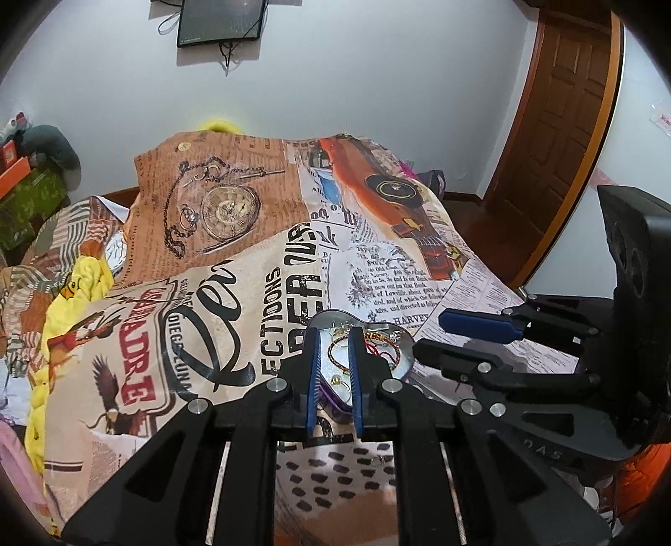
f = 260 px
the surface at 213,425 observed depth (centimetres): 6
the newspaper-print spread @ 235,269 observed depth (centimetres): 32
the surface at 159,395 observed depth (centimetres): 18
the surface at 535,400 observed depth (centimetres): 7
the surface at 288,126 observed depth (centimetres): 121
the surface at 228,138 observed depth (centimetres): 60
